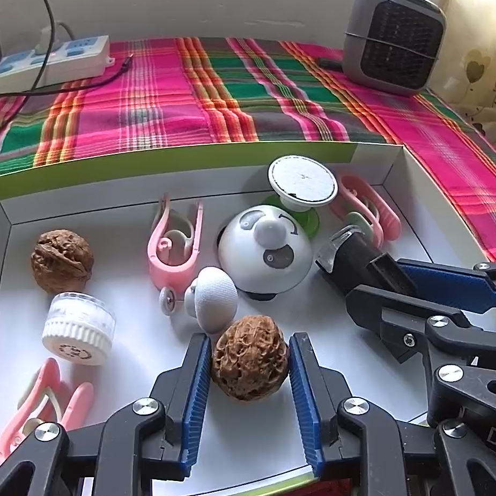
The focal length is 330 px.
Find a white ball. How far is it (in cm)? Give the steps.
Position in the image: (214, 297)
Endpoints: (196, 322), (229, 278)
Size in the image = √((229 − 196)² + (322 − 278)²) = 55 px
True size ≈ 2.1 cm
Depth = focal length × true size / size in the image = 330 × 2.1 / 55 = 12.6 cm
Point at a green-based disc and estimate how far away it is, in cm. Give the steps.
Position in the image: (303, 179)
Endpoints: (268, 177), (325, 205)
Size in the image = √((325 − 268)² + (205 − 177)²) = 64 px
True size ≈ 2.9 cm
Depth = focal length × true size / size in the image = 330 × 2.9 / 64 = 15.0 cm
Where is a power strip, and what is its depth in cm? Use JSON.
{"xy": [74, 63], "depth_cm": 24.8}
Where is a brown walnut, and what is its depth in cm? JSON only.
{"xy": [248, 364], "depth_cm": 10.0}
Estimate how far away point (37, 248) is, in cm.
11.9
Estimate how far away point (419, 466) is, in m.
0.061
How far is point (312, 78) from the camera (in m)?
0.320
